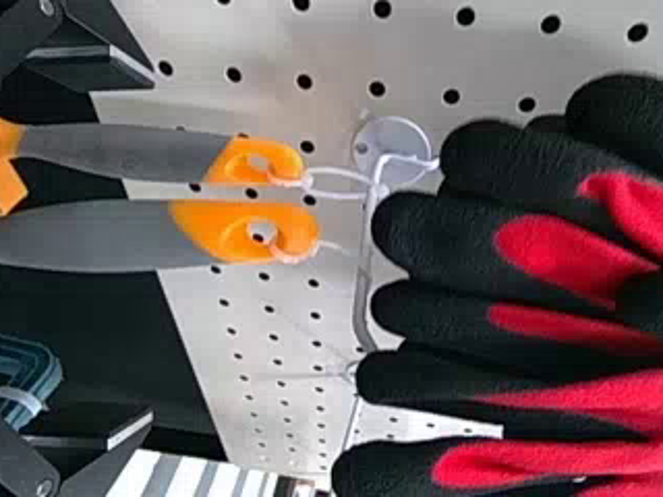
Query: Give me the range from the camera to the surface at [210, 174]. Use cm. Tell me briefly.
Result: From the lens, the surface at [210, 174] is about 17.0 centimetres away.
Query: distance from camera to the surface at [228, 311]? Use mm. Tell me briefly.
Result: From the lens, the surface at [228, 311] is about 306 millimetres away.
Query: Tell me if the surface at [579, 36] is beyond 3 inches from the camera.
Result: yes
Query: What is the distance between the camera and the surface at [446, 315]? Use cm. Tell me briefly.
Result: Measured from the camera, the surface at [446, 315] is 9.8 centimetres away.
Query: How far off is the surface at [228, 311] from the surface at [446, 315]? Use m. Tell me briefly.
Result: As the crow flies, the surface at [446, 315] to the surface at [228, 311] is 0.229 metres.
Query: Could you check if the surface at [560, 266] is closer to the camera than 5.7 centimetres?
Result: no
